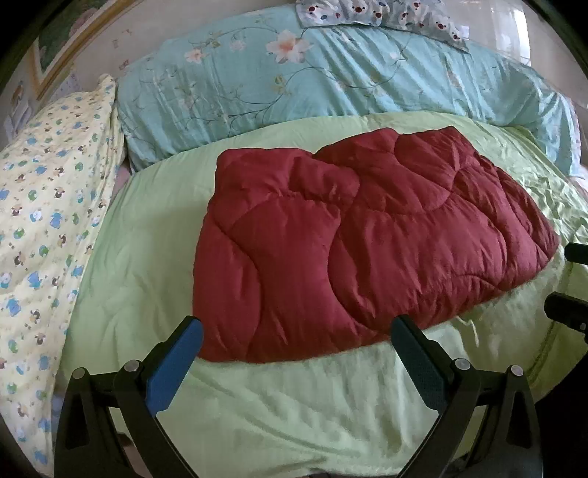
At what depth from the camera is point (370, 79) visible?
22.52 inches

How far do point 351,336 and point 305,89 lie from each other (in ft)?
2.258

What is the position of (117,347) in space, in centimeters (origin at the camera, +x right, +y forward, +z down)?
(-31.3, 27.3, 18.0)

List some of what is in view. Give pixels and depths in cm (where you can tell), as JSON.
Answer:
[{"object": "dark red quilted garment", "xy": [360, 242]}, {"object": "turquoise floral duvet", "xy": [330, 74], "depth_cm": 56.6}, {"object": "light green bedspread", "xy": [139, 257]}, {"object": "yellow patterned pillow", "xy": [48, 205]}]

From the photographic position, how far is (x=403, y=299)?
0.662 ft

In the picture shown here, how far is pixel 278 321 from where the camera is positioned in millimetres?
216

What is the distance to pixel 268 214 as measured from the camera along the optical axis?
268mm

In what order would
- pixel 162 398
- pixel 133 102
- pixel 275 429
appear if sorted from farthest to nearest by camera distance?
1. pixel 133 102
2. pixel 275 429
3. pixel 162 398

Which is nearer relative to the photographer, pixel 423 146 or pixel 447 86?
pixel 423 146

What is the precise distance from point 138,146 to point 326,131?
61.1 cm

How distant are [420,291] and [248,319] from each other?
17.4 cm

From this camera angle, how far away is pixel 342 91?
598 mm

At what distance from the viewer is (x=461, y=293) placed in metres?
0.202

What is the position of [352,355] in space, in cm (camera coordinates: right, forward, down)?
(6.3, 23.8, 12.8)

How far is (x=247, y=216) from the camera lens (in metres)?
0.278

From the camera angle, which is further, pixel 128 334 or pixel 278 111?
pixel 278 111

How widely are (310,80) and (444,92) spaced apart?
49.2 centimetres

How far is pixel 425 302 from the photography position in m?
0.202
